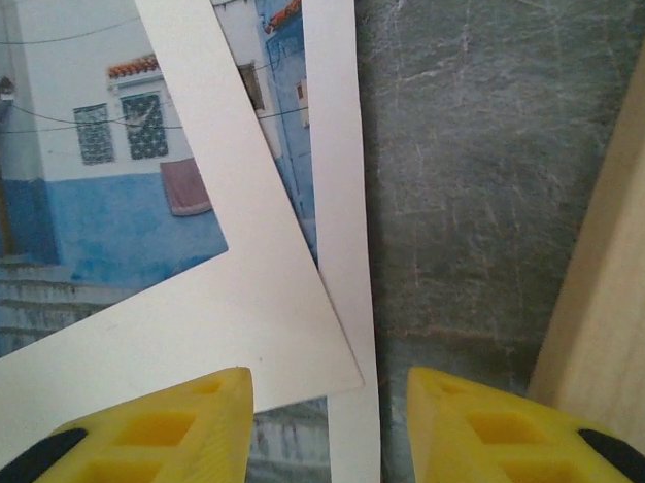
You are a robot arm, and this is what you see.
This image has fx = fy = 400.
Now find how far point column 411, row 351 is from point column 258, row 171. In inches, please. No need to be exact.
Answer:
About 3 in
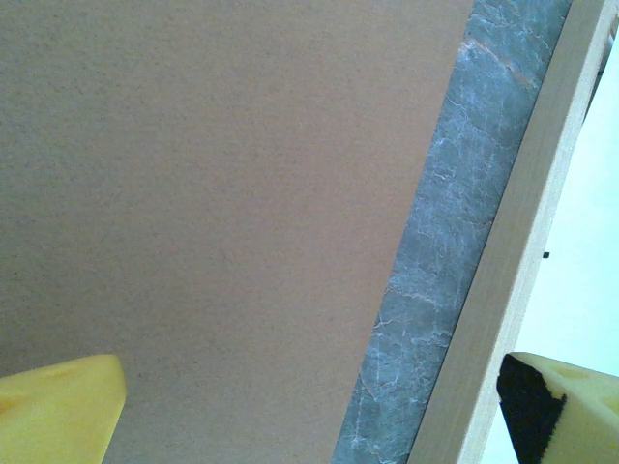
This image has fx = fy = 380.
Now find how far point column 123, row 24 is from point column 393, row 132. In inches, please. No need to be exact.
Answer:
About 5 in
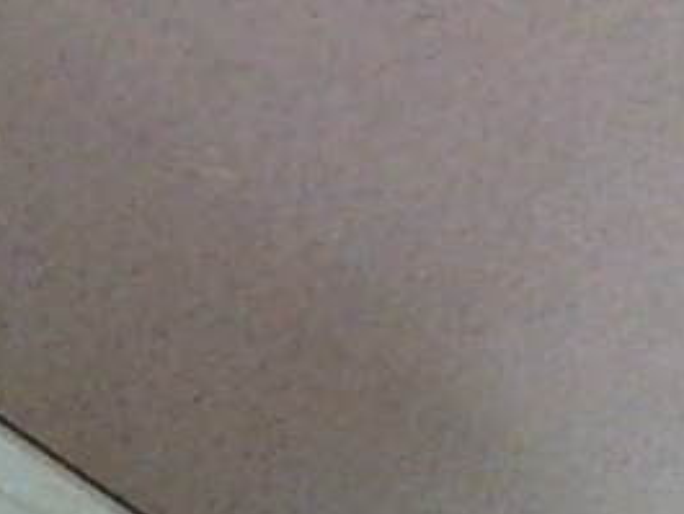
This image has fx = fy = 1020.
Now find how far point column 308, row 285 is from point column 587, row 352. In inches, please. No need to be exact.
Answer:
About 2 in
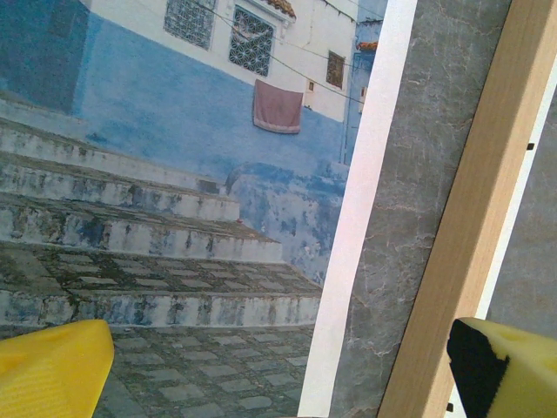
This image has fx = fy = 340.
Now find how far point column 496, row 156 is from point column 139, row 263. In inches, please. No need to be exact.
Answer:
About 7 in
